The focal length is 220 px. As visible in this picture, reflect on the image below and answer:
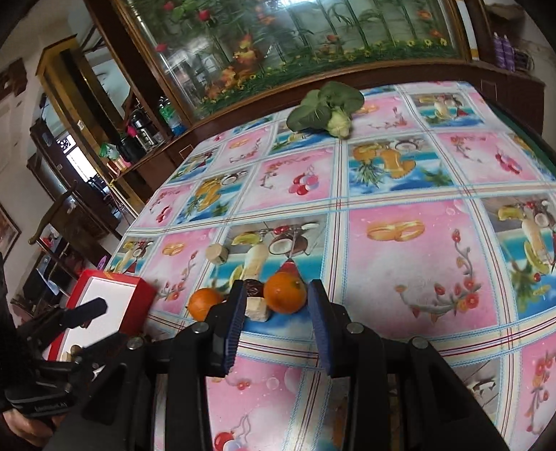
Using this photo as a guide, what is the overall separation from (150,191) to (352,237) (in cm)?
224.7

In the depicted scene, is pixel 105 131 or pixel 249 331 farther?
pixel 105 131

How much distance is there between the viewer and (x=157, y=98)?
1241 mm

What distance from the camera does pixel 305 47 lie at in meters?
0.898

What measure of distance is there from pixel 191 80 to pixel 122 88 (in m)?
3.865

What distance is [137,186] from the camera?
72.33 inches

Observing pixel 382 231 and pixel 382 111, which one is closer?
pixel 382 231

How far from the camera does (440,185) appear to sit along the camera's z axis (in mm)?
184

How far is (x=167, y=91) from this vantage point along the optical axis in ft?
3.674

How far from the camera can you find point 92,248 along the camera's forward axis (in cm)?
88.9

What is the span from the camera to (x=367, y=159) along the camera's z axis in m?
0.261

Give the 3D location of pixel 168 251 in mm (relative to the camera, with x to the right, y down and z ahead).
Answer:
(-163, 39, 300)

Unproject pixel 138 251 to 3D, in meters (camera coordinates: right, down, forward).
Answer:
(-0.252, 0.046, 0.342)

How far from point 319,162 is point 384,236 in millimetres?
160

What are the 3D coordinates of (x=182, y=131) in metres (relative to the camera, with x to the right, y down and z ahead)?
(-0.650, -0.645, 1.313)

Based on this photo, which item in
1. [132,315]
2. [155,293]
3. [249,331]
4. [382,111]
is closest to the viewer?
[249,331]

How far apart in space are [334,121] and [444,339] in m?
0.313

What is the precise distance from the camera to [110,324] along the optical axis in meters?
0.226

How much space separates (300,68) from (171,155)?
0.998m

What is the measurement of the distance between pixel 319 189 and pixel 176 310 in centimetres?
21.3

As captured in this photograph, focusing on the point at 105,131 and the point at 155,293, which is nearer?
the point at 155,293

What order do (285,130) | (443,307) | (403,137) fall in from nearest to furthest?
(443,307)
(403,137)
(285,130)

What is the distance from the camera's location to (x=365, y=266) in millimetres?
165
